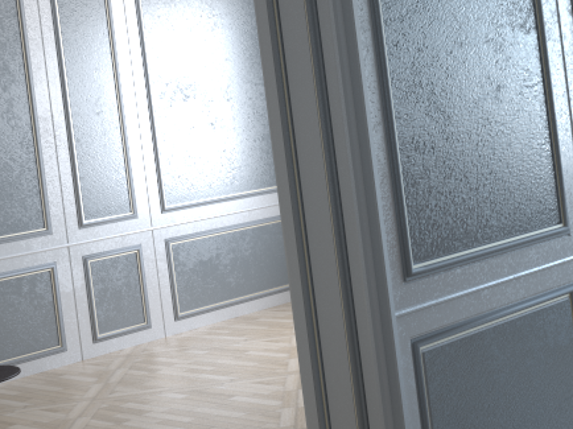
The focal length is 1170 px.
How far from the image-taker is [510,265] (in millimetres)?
3565

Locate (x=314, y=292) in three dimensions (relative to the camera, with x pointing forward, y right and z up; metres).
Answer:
(3.31, 0.08, -0.22)

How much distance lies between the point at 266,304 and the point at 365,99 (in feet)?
15.5

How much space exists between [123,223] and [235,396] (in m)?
1.92

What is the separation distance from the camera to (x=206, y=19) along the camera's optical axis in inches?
294

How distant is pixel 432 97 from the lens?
3338 millimetres

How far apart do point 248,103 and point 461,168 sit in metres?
4.39

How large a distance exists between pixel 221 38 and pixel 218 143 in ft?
2.23

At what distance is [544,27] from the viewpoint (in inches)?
146

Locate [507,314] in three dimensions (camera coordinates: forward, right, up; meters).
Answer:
(3.54, 0.67, -0.30)

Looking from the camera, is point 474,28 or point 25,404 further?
point 25,404

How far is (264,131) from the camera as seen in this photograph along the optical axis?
7784 millimetres

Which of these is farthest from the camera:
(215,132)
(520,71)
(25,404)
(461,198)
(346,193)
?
(215,132)

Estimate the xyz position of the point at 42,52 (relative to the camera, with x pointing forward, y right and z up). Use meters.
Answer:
(6.66, -1.38, 0.92)

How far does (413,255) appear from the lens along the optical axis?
10.7 feet

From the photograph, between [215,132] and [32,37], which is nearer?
[32,37]

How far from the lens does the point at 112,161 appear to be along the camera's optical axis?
6.97 m

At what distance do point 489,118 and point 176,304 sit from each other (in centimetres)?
403

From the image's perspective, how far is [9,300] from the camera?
650cm

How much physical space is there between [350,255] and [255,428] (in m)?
1.82

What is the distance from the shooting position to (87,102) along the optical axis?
22.5 feet

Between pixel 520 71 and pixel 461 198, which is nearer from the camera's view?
pixel 461 198

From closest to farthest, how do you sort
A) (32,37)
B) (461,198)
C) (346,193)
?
1. (346,193)
2. (461,198)
3. (32,37)
